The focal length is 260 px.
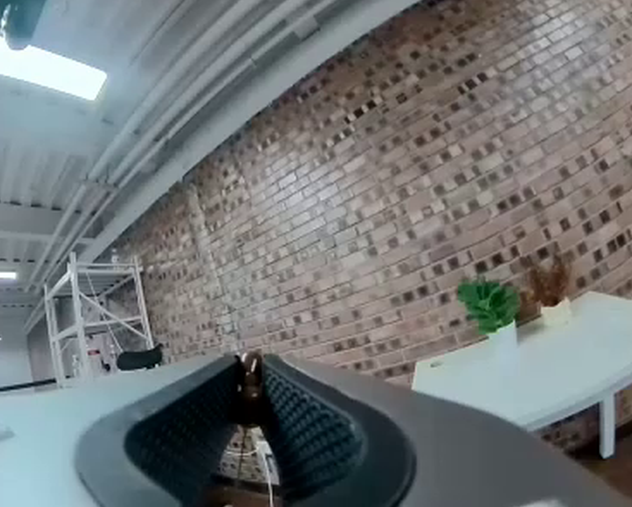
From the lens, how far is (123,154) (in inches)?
65.47

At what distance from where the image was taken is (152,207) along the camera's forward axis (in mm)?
1892

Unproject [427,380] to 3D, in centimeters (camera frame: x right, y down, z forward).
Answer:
(41.5, 45.2, 90.3)

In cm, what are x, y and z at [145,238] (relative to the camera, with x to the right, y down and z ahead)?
(-145.7, -11.1, 192.7)

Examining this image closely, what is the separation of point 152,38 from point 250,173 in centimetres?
110.2

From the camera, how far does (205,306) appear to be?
1.62m

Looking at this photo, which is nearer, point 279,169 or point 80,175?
point 279,169

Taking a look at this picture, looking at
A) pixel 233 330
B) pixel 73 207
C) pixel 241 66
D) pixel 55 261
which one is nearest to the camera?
pixel 241 66

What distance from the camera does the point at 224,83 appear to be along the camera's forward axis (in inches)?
50.88

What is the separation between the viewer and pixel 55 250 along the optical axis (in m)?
2.24

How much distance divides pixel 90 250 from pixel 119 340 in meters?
1.28

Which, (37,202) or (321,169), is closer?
(321,169)

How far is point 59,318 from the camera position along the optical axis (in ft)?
8.47

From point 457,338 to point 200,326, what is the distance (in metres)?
1.50

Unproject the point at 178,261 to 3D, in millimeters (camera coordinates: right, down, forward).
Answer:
(-1006, 70, 1740)

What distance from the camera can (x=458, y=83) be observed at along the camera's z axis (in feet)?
3.44

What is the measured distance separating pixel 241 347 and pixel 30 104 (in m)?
2.23

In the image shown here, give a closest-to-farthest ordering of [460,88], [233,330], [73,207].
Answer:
[460,88] < [233,330] < [73,207]

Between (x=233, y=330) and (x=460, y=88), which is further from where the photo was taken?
(x=233, y=330)

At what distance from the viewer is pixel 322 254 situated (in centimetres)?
131.3

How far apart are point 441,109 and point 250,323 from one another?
148.7 cm

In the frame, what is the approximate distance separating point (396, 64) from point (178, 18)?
4.271 ft

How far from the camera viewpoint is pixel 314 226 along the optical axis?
4.367 ft
